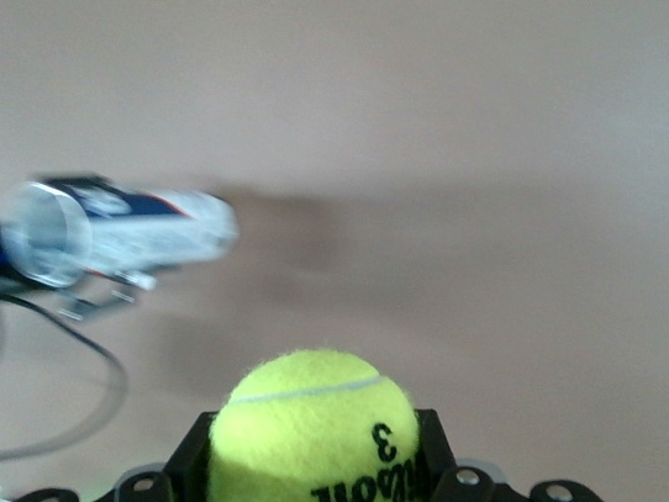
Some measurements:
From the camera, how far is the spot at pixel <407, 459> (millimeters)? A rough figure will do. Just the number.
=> 117
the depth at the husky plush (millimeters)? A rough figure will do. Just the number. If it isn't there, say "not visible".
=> not visible
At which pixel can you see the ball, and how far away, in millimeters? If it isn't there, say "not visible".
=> <314, 449>, 108 mm
